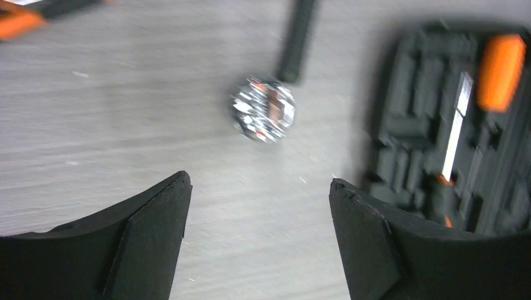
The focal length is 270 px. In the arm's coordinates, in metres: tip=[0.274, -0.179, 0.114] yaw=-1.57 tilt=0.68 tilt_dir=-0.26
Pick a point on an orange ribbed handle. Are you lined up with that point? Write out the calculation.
Orange ribbed handle: at (502, 64)
Going straight down, the gripper lands at: (238, 146)
Offset right in the image ≈ 0.235 m
Offset up in the image ≈ 0.074 m
Image right, in the arm's axes = (cos(yaw), sin(yaw)) = (cos(-1.57), sin(-1.57)) = (0.001, -1.000)
Image up, in the arm's axes = (-sin(yaw), cos(yaw)) = (1.000, 0.001)
Move = offset right * image right + offset up * image up = 0.235 * (0.001, -1.000) + 0.074 * (1.000, 0.001) = (0.074, -0.235) m
Goal = tip + move = (0.274, -0.179) + (0.074, -0.235) = (0.348, -0.414) m
Distance to move = sqrt(0.074^2 + (-0.235)^2) = 0.246 m
Lined up (within 0.02 m)? 0.246 >= 0.02, so no
